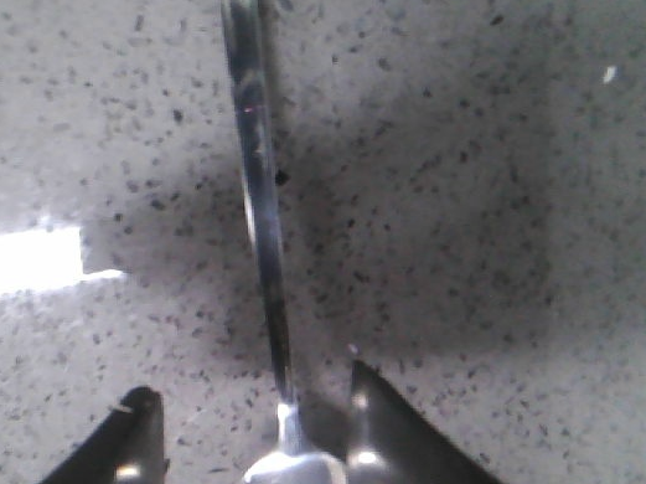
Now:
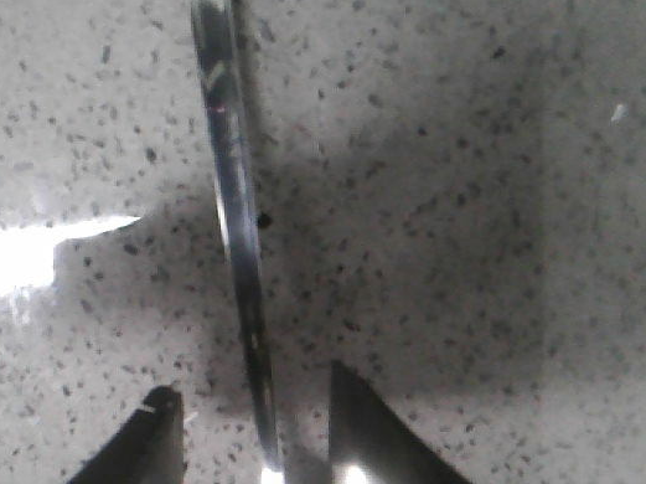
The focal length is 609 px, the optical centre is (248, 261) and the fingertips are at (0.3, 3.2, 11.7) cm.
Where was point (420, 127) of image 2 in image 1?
[426, 88]
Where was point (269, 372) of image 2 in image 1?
[285, 326]
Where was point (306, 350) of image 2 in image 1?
[319, 300]
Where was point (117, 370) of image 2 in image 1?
[143, 319]
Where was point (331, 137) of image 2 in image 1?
[344, 98]
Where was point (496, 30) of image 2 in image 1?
out of view
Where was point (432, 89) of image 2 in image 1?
[436, 54]
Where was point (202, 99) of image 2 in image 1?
[226, 66]
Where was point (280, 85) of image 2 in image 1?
[297, 50]
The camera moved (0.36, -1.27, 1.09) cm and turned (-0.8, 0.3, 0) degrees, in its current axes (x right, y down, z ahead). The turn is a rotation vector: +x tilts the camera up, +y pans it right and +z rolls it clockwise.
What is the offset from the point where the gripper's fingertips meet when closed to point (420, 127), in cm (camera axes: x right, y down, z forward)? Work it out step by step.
In image 1: (426, 88)
Lens distortion: small
Corrected for the turn = (426, 88) rotated by (0.8, -0.3, 0) degrees = (423, 79)
Parallax in y = 79 - 127 = -48 px
Pixels from centre = 79 - 261 = -182 px
Depth = (focal length × move down - pixels from centre × move ahead) / parallax = (609 × (-1.27) - (-182) × 1.09) / (-48) = (-773.43 - (-198.38)) / (-48) = -575.05 / (-48) = 12.0 cm
Right of the camera = (x - centre x) × depth / focal length = (420 - 248) × 12.0 / 609 = 3.4 cm
Down from the camera = (y - centre y) × depth / focal length = (127 - 261) × 12.0 / 609 = -2.6 cm
Offset = (right, down, depth) - fingertips = (3.4, -2.6, 12.0) - (0.3, 3.2, 11.7) = (3.1, -5.8, 0.3) cm
Between the fingers? no
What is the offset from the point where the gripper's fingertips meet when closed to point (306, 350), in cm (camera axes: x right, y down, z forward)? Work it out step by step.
In image 1: (319, 300)
Lens distortion: small
Corrected for the turn = (319, 300) rotated by (0.8, -0.3, 0) degrees = (316, 291)
Parallax in y = 291 - 350 = -59 px
Pixels from centre = 291 - 261 = 30 px
Depth = (focal length × move down - pixels from centre × move ahead) / parallax = (609 × (-1.27) - 30 × 1.09) / (-59) = (-773.43 - 32.7) / (-59) = -806.13 / (-59) = 13.7 cm
Right of the camera = (x - centre x) × depth / focal length = (306 - 248) × 13.7 / 609 = 1.3 cm
Down from the camera = (y - centre y) × depth / focal length = (350 - 261) × 13.7 / 609 = 2.0 cm
Offset = (right, down, depth) - fingertips = (1.3, 2.0, 13.7) - (0.3, 3.2, 11.7) = (1.0, -1.2, 2.0) cm
Between the fingers? no
